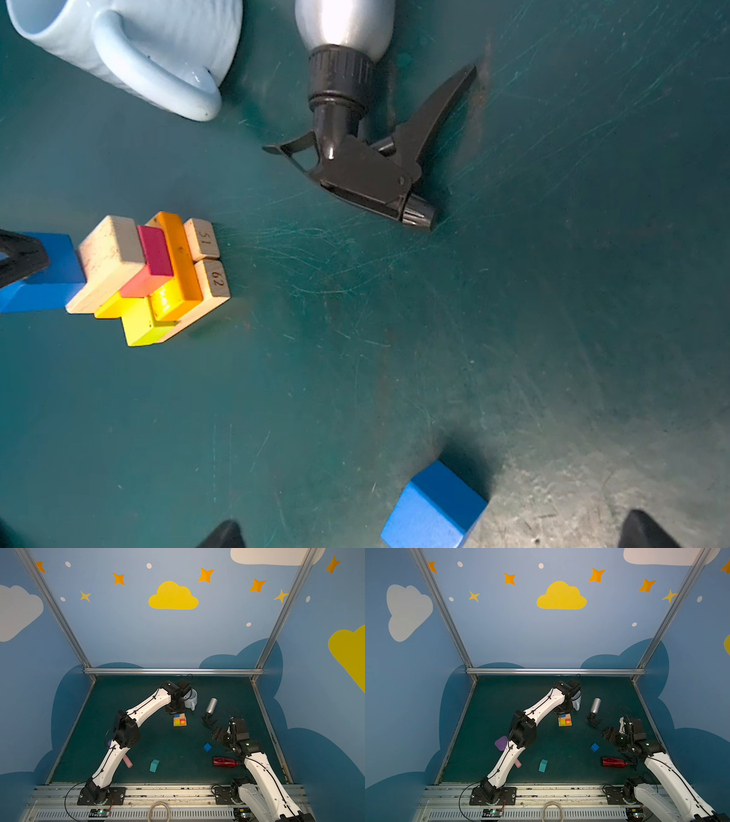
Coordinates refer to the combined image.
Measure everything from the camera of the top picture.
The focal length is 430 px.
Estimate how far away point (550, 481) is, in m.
0.18
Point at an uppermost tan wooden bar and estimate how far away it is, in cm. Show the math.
Pixel: (111, 261)
Edges: (80, 244), (121, 287)
Apparent size = sqrt((121 - 80)^2 + (287 - 244)^2) = 59 px
Real size: about 3.3 cm
Depth = focal length * real size / apparent size = 430 * 3.3 / 59 = 24.1 cm
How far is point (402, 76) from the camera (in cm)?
22.1
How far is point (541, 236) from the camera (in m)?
0.19
